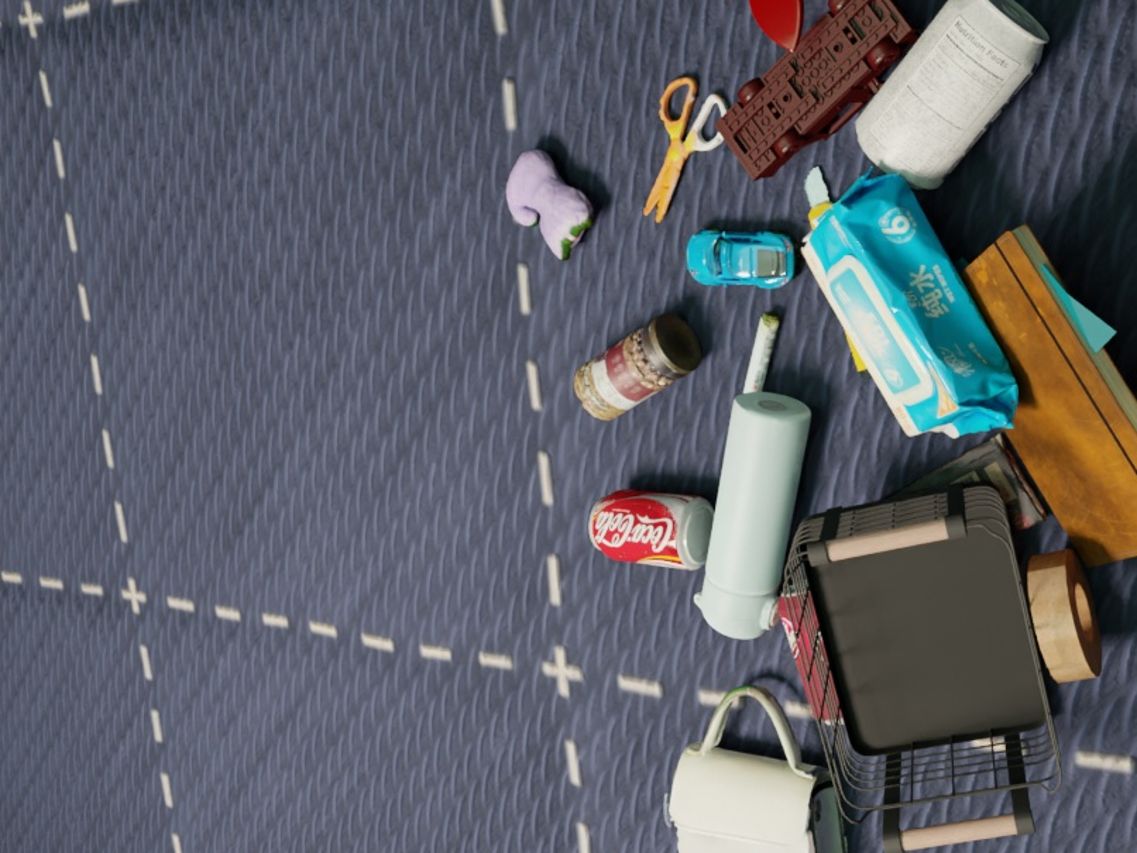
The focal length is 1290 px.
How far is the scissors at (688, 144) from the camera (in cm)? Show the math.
Opposite edges: (686, 75), (663, 221)
Real size across the line of sight ≈ 12.4 cm
Size in pixels = √((686 - 663)² + (221 - 75)²) = 148 px
Depth = focal length · real size / size in pixels = 1290 · 12.4 / 148 = 108.1 cm
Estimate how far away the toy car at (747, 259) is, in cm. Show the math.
Opposite edges: (686, 257), (795, 261)
Real size across the line of sight ≈ 9.0 cm
Size in pixels = √((795 - 686)² + (261 - 257)²) = 109 px
Depth = focal length · real size / size in pixels = 1290 · 9.0 / 109 = 106.5 cm
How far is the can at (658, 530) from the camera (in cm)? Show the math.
Opposite edges: (588, 519), (710, 535)
Real size across the line of sight ≈ 10.9 cm
Size in pixels = √((710 - 588)² + (535 - 519)²) = 123 px
Depth = focal length · real size / size in pixels = 1290 · 10.9 / 123 = 114.3 cm
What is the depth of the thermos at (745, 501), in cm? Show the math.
Opposite edges: (778, 394), (730, 638)
Real size across the line of sight ≈ 20.9 cm
Size in pixels = √((778 - 730)² + (638 - 394)²) = 249 px
Depth = focal length · real size / size in pixels = 1290 · 20.9 / 249 = 108.3 cm
